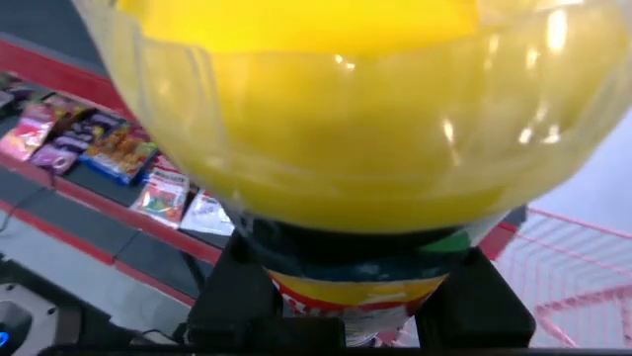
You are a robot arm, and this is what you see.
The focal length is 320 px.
Question: Of pixel x=50, y=302 and pixel x=101, y=137, which lies nearer to the camera?
Answer: Pixel x=50, y=302.

Question: Along the optical axis, what's the offset from pixel x=69, y=308 to pixel x=142, y=244? Roughly is fine. Don't use digits.
Answer: Seven hundred forty-six millimetres.

Question: how far pixel x=142, y=244 from pixel x=170, y=316
Roughly is fine. Don't use digits.
Answer: Two hundred fifty-four millimetres.

